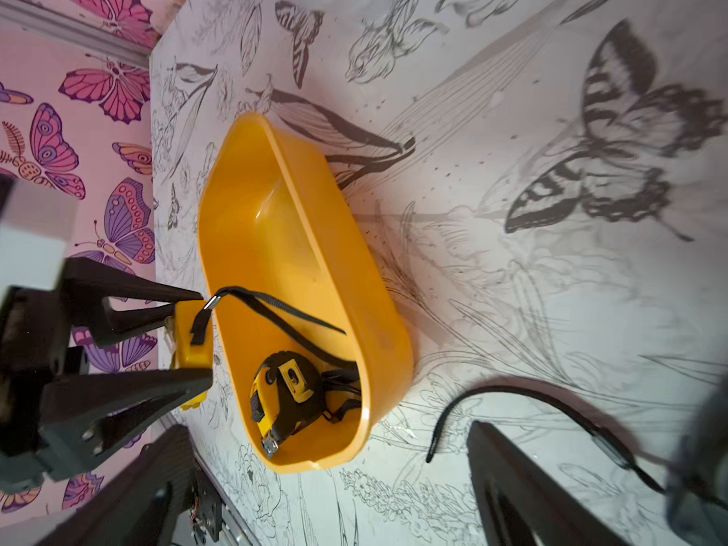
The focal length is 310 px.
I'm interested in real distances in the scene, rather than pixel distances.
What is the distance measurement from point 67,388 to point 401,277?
0.616 ft

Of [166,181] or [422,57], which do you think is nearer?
[422,57]

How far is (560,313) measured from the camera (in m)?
0.163

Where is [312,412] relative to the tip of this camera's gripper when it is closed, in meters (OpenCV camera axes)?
(-0.033, 0.058, 0.157)

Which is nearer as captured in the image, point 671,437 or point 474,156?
point 671,437

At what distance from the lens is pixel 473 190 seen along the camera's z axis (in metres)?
0.186

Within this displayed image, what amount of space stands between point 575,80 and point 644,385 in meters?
0.129

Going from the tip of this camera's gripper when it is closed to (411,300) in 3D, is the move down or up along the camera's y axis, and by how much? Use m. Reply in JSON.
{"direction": "up", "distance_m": 0.032}

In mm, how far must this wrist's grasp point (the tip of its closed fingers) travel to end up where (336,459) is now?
101

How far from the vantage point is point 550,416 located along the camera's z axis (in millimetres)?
169

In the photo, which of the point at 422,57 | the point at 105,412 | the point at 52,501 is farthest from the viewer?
the point at 52,501

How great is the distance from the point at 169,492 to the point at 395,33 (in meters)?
0.259

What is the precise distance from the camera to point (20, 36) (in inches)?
19.34

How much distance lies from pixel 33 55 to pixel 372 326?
2.703 ft

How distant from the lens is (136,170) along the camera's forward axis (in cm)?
64.9

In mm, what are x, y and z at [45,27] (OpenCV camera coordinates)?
(-600, -432, 503)

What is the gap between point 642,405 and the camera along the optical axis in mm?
147

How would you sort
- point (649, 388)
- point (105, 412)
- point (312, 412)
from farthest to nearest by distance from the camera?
point (312, 412) → point (649, 388) → point (105, 412)

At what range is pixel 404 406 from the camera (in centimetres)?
22.7

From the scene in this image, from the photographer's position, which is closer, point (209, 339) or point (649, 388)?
point (649, 388)

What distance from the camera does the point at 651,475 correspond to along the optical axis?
0.147 m

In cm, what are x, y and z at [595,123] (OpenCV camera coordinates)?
(10.3, -6.3, 15.0)

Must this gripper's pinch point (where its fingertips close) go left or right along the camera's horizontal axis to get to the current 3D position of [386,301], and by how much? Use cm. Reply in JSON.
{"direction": "right", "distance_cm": 2.4}

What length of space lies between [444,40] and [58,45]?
0.788m

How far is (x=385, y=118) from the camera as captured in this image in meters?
0.222

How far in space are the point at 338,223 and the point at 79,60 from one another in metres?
0.757

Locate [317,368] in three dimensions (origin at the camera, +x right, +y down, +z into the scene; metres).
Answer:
(-0.044, 0.081, 0.281)
